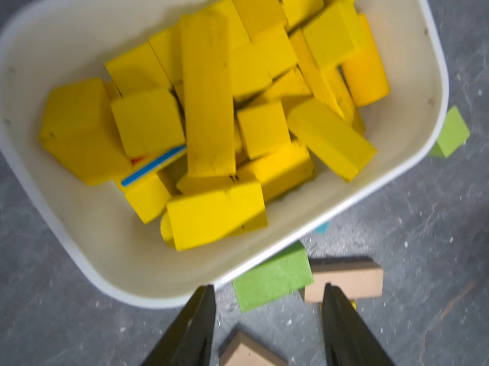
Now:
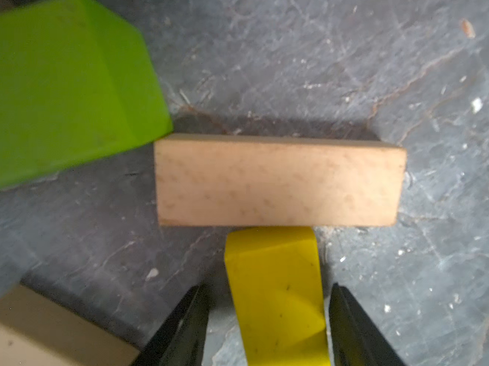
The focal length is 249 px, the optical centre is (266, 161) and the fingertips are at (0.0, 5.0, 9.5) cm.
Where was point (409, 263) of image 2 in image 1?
[388, 308]
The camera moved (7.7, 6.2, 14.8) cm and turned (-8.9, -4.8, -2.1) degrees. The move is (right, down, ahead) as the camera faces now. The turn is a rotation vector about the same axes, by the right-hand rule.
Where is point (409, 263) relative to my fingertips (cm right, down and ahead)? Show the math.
Match in image 1: (388, 308)
Lens distortion: small
Corrected for the turn = (388, 308) rotated by (8.9, 4.8, 2.1) degrees = (400, 269)
Parallax in x = 400 - 409 = -9 px, too small to triangulate
Depth by eye ≈ 9.8 cm
Right of the camera ≈ 5.6 cm
Down from the camera ≈ 3.8 cm
From the fingertips = (right, down, depth) - fingertips = (5.6, 3.8, 9.8) - (0.0, 5.0, 9.5) = (5.6, -1.2, 0.3) cm
Between the fingers? no
